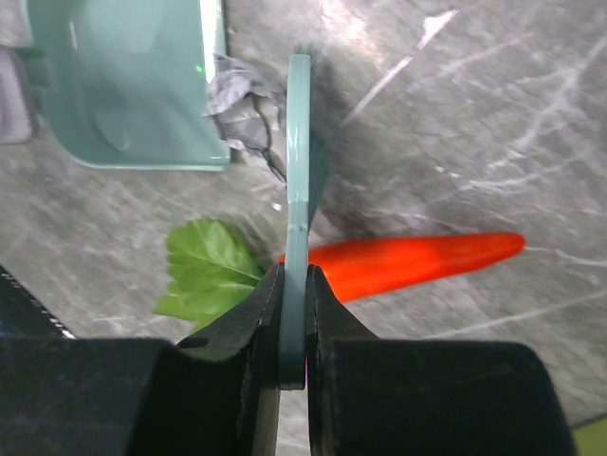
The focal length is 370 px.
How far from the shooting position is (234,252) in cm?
27.6

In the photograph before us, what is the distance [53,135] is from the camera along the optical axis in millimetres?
309

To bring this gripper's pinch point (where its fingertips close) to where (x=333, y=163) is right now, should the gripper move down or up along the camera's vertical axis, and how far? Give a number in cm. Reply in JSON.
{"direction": "up", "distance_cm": 6.3}

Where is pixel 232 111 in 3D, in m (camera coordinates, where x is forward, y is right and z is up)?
(0.273, -0.057, 0.083)

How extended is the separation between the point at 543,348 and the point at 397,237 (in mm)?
139

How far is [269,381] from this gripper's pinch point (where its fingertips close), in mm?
72

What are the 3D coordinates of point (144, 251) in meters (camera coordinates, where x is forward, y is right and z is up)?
(0.325, -0.145, -0.022)

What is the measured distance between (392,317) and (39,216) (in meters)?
0.33

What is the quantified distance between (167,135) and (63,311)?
8.60 inches

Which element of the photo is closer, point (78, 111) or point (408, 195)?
point (408, 195)

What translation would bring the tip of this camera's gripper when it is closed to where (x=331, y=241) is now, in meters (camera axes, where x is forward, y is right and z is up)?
(0.138, 0.021, 0.006)

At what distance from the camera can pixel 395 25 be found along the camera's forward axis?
0.24 m

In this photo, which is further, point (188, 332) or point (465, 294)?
point (188, 332)

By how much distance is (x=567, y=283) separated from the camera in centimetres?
26.1

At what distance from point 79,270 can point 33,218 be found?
0.06 m

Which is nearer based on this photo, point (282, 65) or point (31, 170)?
point (282, 65)

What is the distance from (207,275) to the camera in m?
0.28

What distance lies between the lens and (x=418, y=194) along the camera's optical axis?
26.4 centimetres

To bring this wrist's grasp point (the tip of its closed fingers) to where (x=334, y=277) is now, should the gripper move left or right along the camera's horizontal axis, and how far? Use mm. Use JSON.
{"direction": "right", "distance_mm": 22}

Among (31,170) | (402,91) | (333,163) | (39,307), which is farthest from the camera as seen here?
(39,307)

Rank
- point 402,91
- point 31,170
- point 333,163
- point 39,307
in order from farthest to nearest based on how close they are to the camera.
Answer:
1. point 39,307
2. point 31,170
3. point 333,163
4. point 402,91

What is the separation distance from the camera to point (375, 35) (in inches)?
9.46

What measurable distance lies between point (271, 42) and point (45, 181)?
23.5 centimetres

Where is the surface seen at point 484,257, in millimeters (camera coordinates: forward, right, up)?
(248, 116, -21)

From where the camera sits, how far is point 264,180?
0.932 ft

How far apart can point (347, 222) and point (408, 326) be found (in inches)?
3.80

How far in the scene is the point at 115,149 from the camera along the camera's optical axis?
302mm
